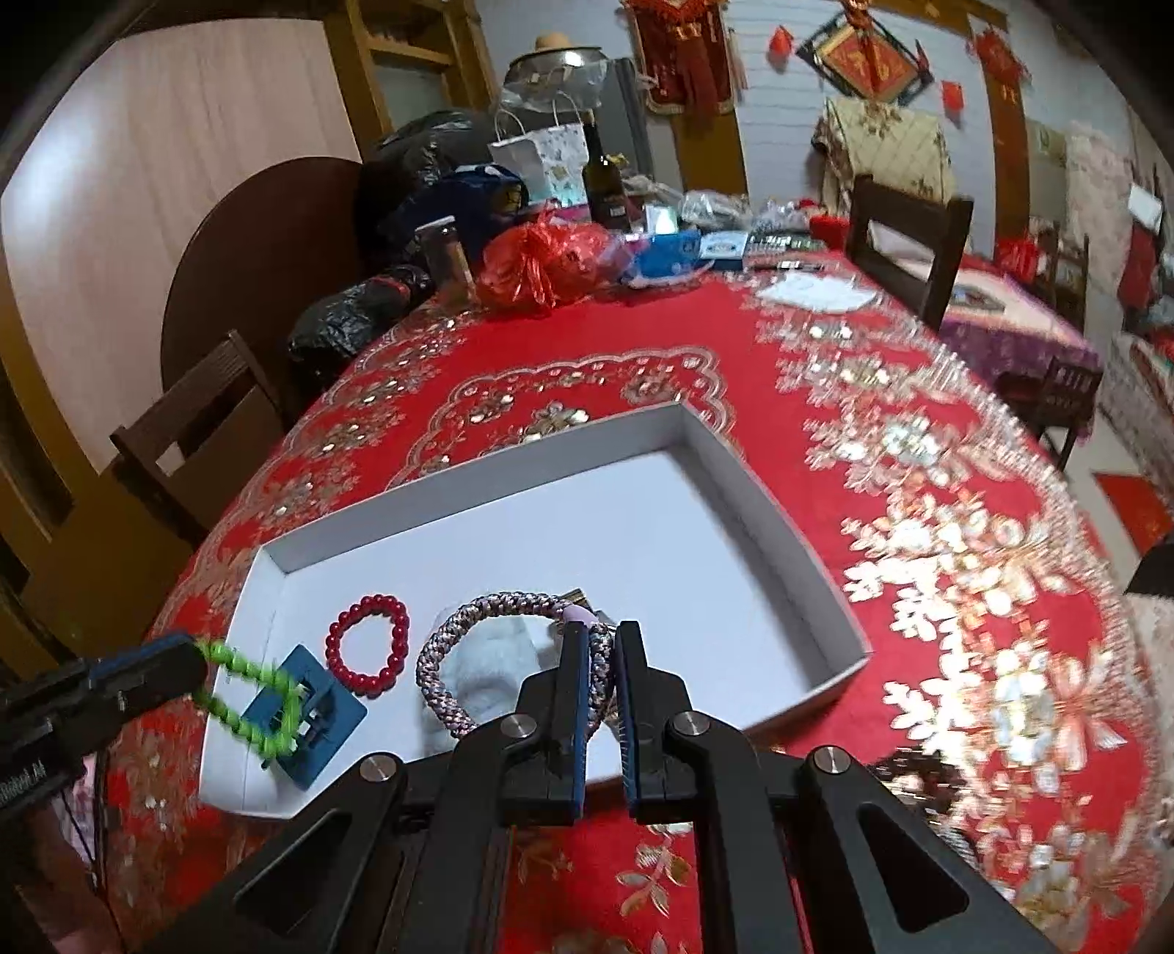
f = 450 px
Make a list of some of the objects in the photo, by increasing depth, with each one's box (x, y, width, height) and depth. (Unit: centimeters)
- blue plastic holder: [243, 645, 124, 145]; 19.7 cm
- white tissue: [429, 616, 113, 136]; 21.2 cm
- red bead bracelet: [325, 594, 84, 105]; 25.3 cm
- white cardboard box: [199, 404, 670, 414]; 27.4 cm
- white tissue: [756, 272, 120, 42]; 50.9 cm
- red plastic bag: [478, 211, 143, 103]; 59.0 cm
- dark glass bottle: [582, 111, 48, 120]; 72.5 cm
- black plastic bag: [287, 266, 147, 137]; 75.5 cm
- white paper bag: [489, 109, 99, 99]; 77.6 cm
- red plastic bag: [809, 215, 41, 35]; 102.1 cm

